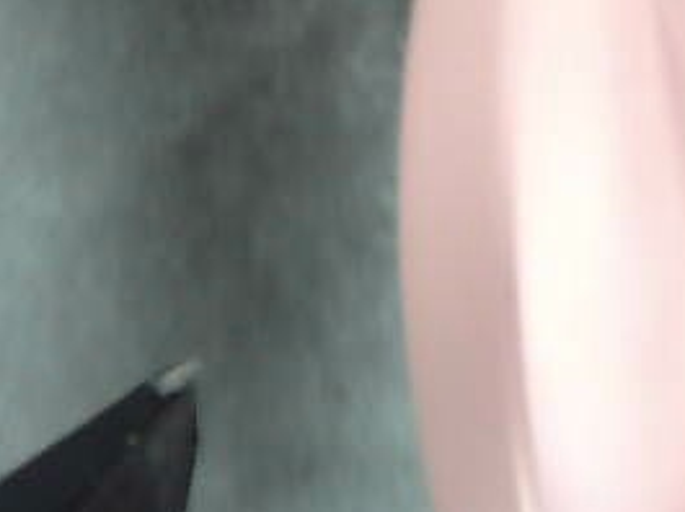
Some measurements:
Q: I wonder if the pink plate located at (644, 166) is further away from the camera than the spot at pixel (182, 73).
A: no
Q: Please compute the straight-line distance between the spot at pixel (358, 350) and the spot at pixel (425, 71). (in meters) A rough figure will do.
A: 0.14 meters
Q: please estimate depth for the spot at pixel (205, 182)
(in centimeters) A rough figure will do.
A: 28 centimeters
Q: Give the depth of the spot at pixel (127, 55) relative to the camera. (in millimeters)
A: 274 millimeters
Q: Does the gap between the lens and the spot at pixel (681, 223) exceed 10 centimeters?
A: yes
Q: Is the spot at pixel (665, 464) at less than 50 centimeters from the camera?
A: yes
